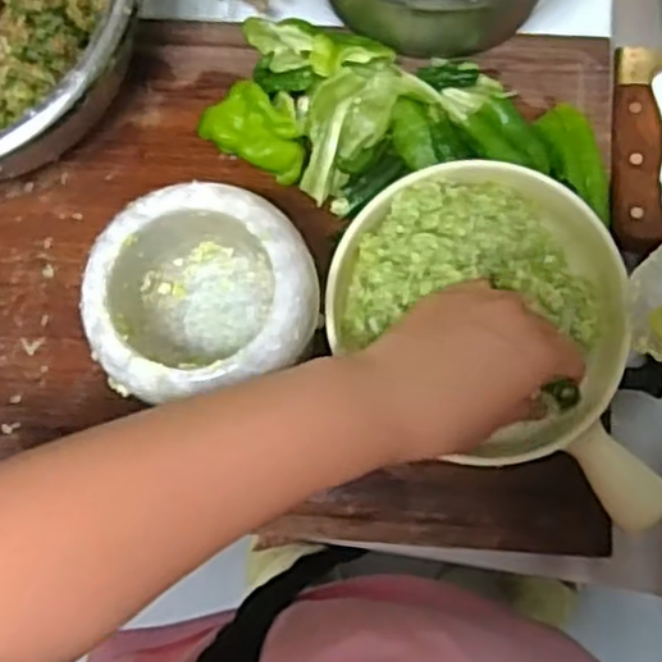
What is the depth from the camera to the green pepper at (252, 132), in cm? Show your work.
Opposite edges: (202, 113), (304, 168)
Physical span across the line of sight ~ 6.6 cm
Span in the image = sqrt((304 - 202)**2 + (168 - 113)**2) = 116 px
Focal length ~ 850 px
Depth = focal length * physical span / span in the image = 850 * 6.6 / 116 = 48.4 cm
